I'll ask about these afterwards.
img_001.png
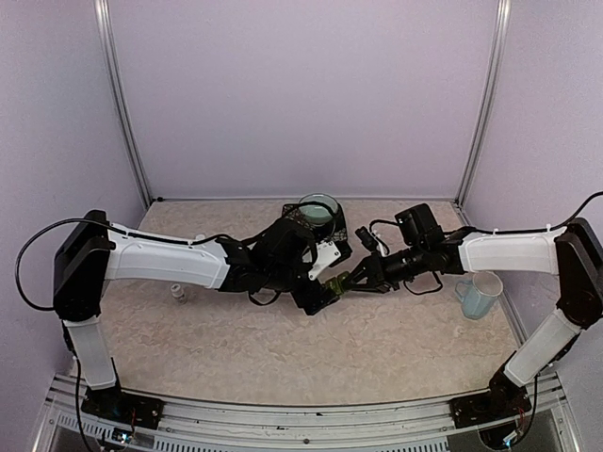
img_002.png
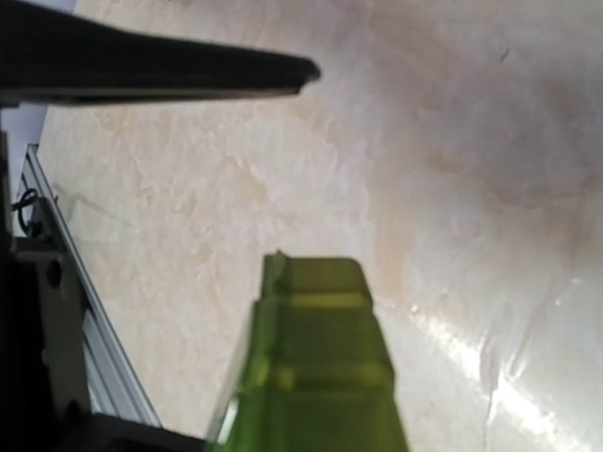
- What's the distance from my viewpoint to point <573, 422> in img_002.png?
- 17.8 centimeters.
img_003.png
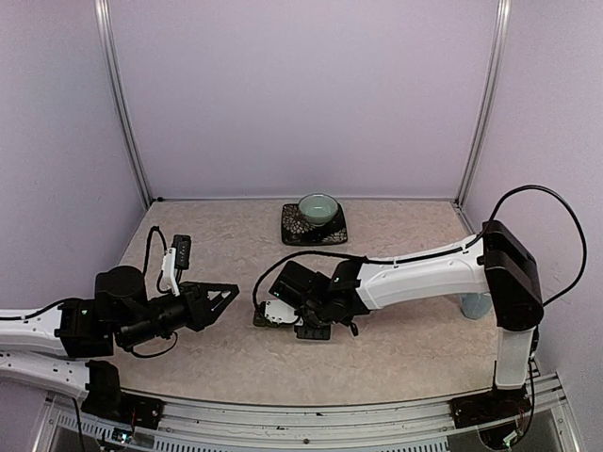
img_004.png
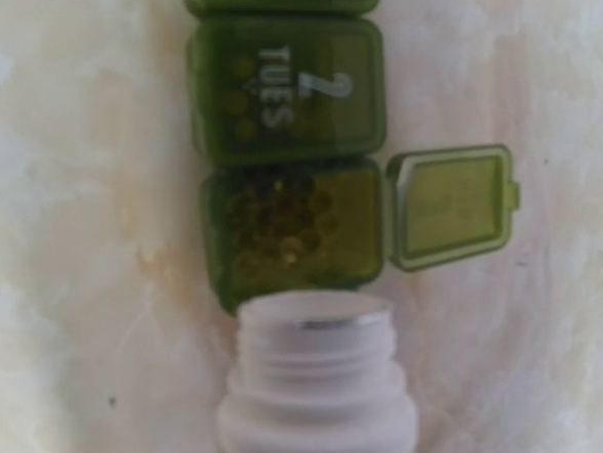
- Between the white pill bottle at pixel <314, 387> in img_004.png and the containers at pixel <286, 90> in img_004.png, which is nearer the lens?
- That's the white pill bottle.
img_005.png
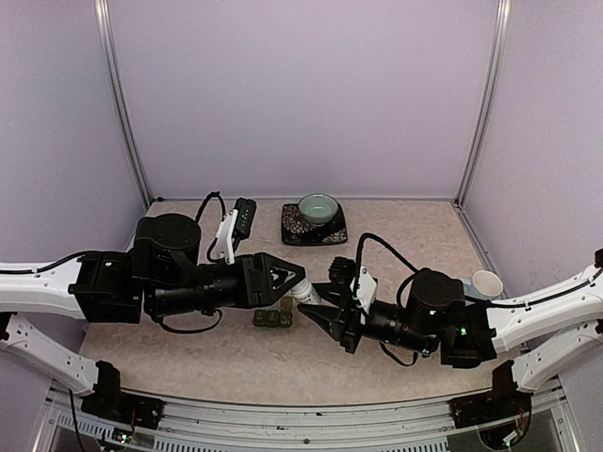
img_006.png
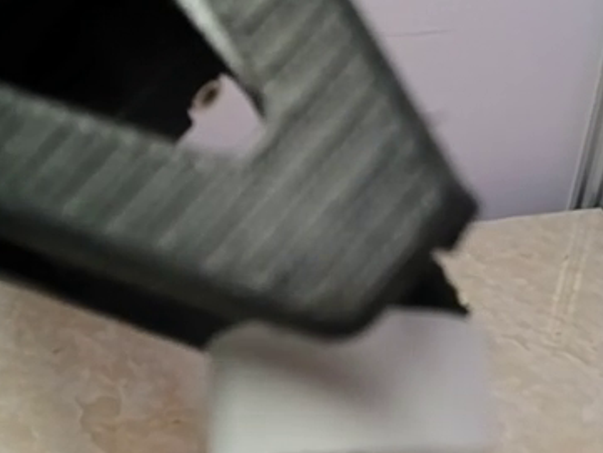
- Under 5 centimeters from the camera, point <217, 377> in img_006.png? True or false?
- false
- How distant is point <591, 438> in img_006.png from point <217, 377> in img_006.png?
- roughly 51.4 centimeters
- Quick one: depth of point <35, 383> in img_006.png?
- Its depth is about 54.1 centimeters.
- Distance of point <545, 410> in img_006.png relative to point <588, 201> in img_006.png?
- roughly 45.0 centimeters
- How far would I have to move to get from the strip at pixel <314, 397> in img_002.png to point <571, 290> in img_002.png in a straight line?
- They're about 12.7 centimeters apart.
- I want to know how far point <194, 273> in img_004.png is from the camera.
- Roughly 12.0 centimeters.
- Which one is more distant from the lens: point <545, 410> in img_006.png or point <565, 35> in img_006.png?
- Point <565, 35> in img_006.png lies farther out.
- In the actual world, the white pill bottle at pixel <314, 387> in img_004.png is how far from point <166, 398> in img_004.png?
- approx 6.5 centimeters
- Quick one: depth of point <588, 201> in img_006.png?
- About 94.8 centimeters.
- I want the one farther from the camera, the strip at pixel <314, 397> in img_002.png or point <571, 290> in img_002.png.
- Point <571, 290> in img_002.png is further.
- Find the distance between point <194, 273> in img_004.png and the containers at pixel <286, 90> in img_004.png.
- Straight line: 4.8 centimeters.
